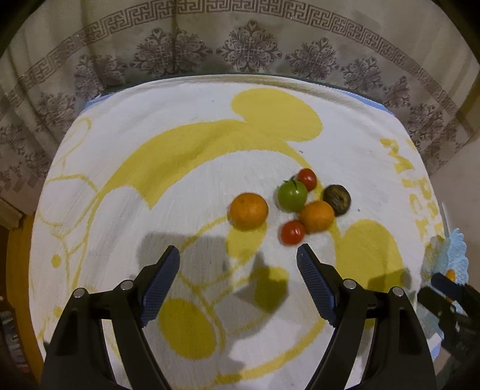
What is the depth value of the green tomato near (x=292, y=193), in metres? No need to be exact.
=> 0.19 metres.
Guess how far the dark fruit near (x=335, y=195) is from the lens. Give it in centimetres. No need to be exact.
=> 20 centimetres.
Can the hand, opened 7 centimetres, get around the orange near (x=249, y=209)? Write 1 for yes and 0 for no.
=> 1
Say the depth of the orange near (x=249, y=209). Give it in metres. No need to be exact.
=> 0.18 metres.
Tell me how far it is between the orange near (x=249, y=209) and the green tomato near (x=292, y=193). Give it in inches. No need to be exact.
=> 2 inches.
